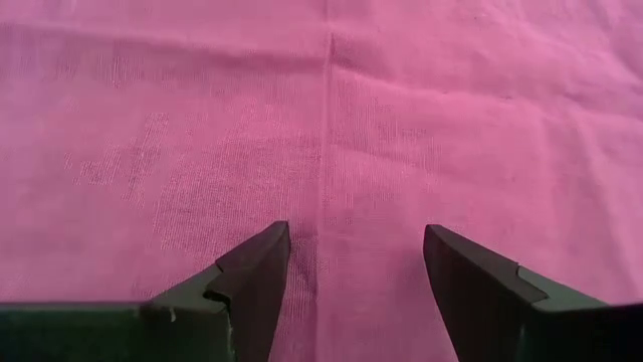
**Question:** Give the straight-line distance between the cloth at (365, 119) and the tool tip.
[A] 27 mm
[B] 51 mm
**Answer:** B

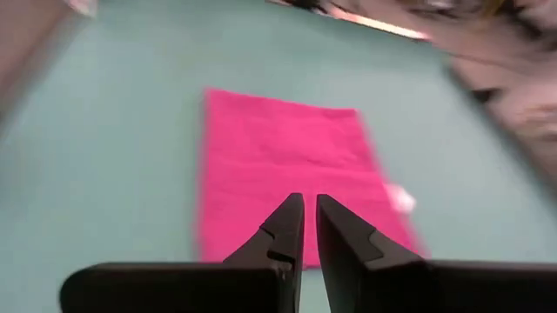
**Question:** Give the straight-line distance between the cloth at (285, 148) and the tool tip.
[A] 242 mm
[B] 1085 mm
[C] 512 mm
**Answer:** A

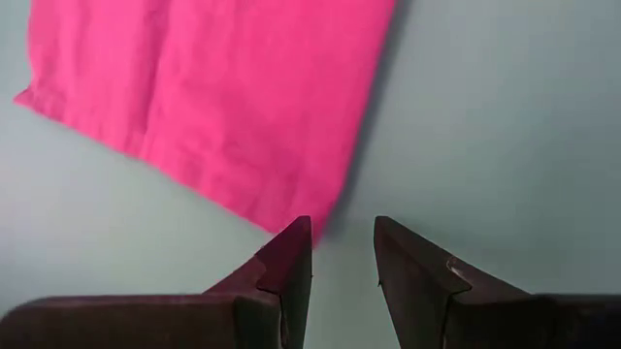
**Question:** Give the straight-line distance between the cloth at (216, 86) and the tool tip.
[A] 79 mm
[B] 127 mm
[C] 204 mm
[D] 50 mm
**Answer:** A

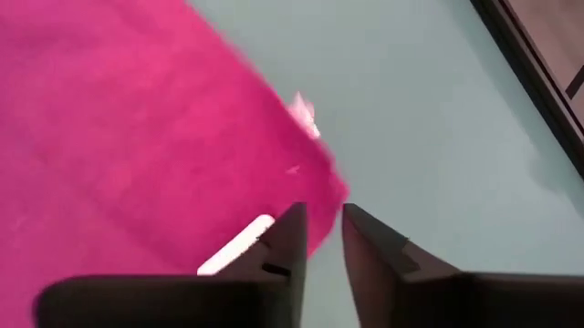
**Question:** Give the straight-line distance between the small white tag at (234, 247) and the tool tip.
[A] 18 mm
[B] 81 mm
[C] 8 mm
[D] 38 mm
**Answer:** B

